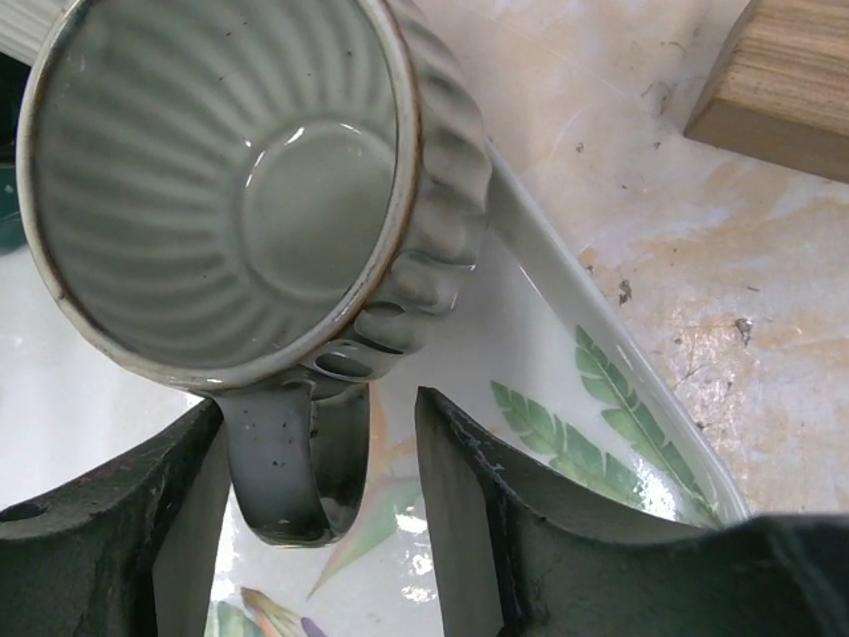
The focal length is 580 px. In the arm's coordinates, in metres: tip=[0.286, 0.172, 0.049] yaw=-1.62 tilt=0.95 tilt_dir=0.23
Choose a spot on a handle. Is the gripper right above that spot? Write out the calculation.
Handle: at (296, 434)
Spot straight below the gripper: (325, 401)
Gap right in the image: about 0.009 m (measured parallel to the ground, though from here the point appears left of the landing spot)
Gap up in the image: about -0.002 m
Image right, in the arm's axes = (cos(yaw), sin(yaw)) = (cos(-1.62), sin(-1.62)) = (-0.049, -0.999)
Image up, in the arm's axes = (-sin(yaw), cos(yaw)) = (0.999, -0.049)
Move = gap right * image right + gap up * image up = 0.009 * (-0.049, -0.999) + (-0.002) * (0.999, -0.049) = (-0.002, -0.009) m
New position = tip + move = (0.286, 0.172) + (-0.002, -0.009) = (0.284, 0.163) m
Distance to move = sqrt((-0.002)^2 + (-0.009)^2) = 0.009 m
Lined up (within 0.02 m)? 0.009 < 0.02, so yes
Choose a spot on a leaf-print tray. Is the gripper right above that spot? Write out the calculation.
Leaf-print tray: at (11, 410)
Spot straight below the gripper: (325, 401)
Gap right in the image: about -0.143 m
Gap up in the image: about -0.013 m
Image right, in the arm's axes = (cos(yaw), sin(yaw)) = (cos(-1.62), sin(-1.62)) = (-0.049, -0.999)
Image up, in the arm's axes = (-sin(yaw), cos(yaw)) = (0.999, -0.049)
Move = gap right * image right + gap up * image up = -0.143 * (-0.049, -0.999) + (-0.013) * (0.999, -0.049) = (-0.006, 0.143) m
New position = tip + move = (0.286, 0.172) + (-0.006, 0.143) = (0.280, 0.315) m
Distance to move = sqrt((-0.006)^2 + 0.143^2) = 0.143 m
Lined up (within 0.02 m)? 0.143 >= 0.02, so no
